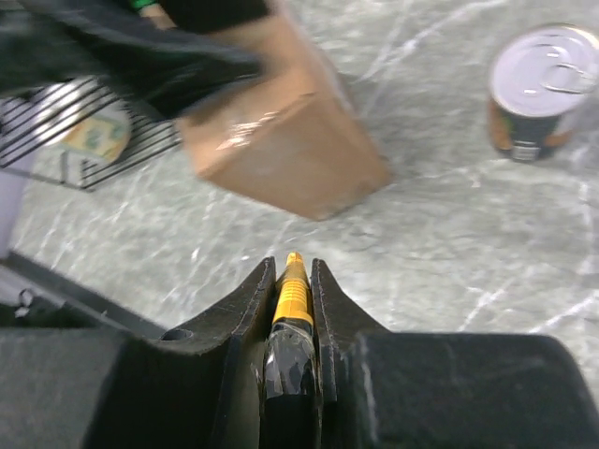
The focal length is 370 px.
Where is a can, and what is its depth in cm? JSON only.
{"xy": [544, 77], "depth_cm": 26.8}
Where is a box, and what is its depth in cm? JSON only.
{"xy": [285, 144], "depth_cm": 25.5}
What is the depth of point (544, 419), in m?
0.029
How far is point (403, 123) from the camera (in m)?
0.419
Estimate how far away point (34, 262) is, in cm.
71.0
